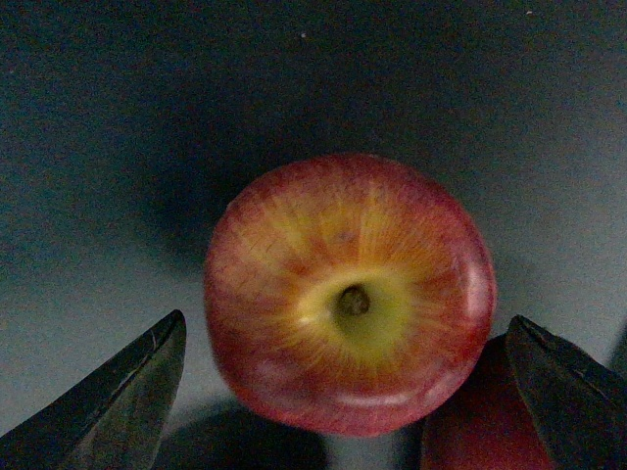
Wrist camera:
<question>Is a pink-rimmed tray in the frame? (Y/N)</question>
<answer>N</answer>
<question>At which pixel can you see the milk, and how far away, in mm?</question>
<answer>Not in this picture</answer>
<question>Point to an apple.</question>
<answer>(348, 294)</answer>
<question>Is a darker red fruit in the frame? (Y/N)</question>
<answer>Y</answer>
